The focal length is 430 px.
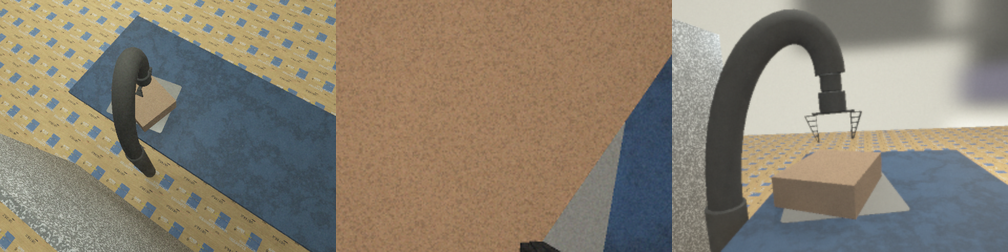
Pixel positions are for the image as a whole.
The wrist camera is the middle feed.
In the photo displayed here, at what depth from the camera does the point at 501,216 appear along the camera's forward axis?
17.2 cm

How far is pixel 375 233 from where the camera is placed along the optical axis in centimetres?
15.9

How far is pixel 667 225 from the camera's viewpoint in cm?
29.2

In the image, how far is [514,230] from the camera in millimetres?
175

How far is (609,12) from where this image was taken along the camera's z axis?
0.162 m
